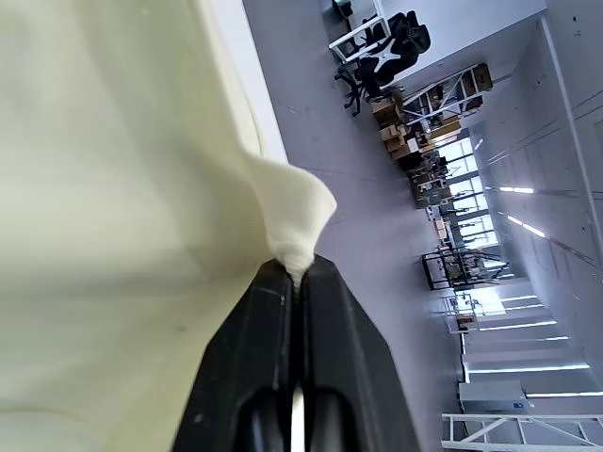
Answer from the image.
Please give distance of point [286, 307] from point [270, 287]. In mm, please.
About 7mm, straight-line.
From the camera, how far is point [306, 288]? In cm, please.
About 7cm.
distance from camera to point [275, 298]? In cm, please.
It's roughly 7cm from the lens.
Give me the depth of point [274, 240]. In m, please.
Point [274, 240] sits about 0.08m away.
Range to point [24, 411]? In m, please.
It's about 0.12m away.
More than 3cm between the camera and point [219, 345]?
Yes
